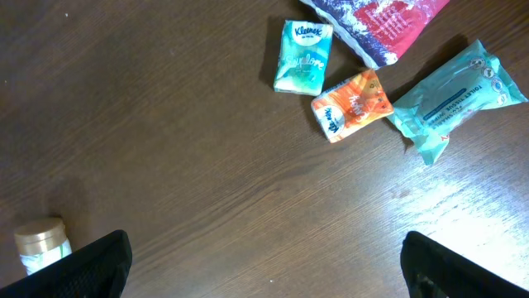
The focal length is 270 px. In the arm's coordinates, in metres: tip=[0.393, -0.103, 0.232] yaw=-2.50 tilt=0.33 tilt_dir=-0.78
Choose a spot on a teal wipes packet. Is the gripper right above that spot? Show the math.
Teal wipes packet: at (471, 86)
Going straight down, the gripper lands at: (273, 156)
Gap right in the picture ≈ 0.202 m
Gap up in the picture ≈ 0.080 m
Picture right, in the arm's axes = (cos(yaw), sin(yaw)) = (cos(-2.50), sin(-2.50)) = (-0.801, -0.598)
Picture up, in the arm's axes = (-sin(yaw), cos(yaw)) = (0.598, -0.801)
Move = gap right · picture right + gap up · picture up = 0.202 · (-0.801, -0.598) + 0.080 · (0.598, -0.801) = (-0.114, -0.185) m
Goal = tip + move = (0.393, -0.103) + (-0.114, -0.185) = (0.279, -0.288) m
Distance to move = √((-0.114)² + (-0.185)²) = 0.217 m
Lined up (within 0.02 m)? 0.217 ≥ 0.02, so no
